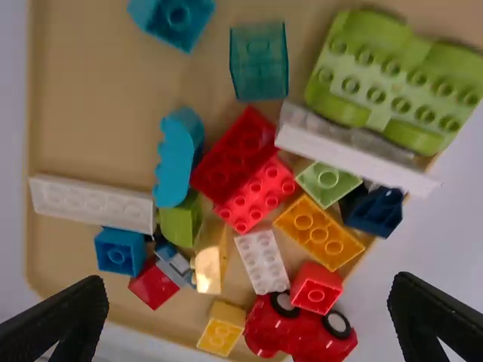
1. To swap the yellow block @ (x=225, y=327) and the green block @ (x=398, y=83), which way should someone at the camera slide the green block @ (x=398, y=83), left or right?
Left.
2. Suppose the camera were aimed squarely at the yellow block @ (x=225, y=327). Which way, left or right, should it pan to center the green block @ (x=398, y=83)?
Right.
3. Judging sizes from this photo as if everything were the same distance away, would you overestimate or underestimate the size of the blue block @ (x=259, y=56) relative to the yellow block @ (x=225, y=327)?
Overestimate.
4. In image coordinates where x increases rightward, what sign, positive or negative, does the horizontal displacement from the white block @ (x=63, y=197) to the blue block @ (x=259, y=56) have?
Positive.
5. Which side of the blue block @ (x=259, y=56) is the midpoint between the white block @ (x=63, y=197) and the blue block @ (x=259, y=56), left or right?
Left.
